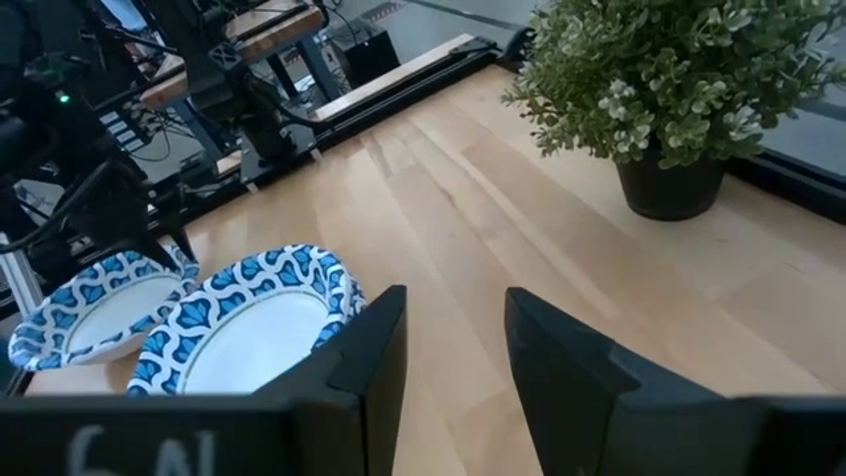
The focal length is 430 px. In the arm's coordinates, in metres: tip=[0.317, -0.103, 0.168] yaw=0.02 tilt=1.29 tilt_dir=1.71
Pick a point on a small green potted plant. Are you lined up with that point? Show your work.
Small green potted plant: at (656, 83)
Spot straight below the gripper: below the image
Gap right in the image: about 0.107 m
Gap up in the image: about 0.153 m
Image right, in the arm's axes = (cos(yaw), sin(yaw)) = (cos(0.02), sin(0.02)) = (1.000, 0.020)
Image up, in the arm's axes = (-sin(yaw), cos(yaw)) = (-0.020, 1.000)
Move = gap right * image right + gap up * image up = 0.107 * (1.000, 0.020) + 0.153 * (-0.020, 1.000) = (0.104, 0.155) m
New position = tip + move = (0.317, -0.103) + (0.104, 0.155) = (0.421, 0.052) m
Distance to move = sqrt(0.104^2 + 0.155^2) = 0.187 m
Lined up (within 0.02 m)? 0.187 >= 0.02, so no
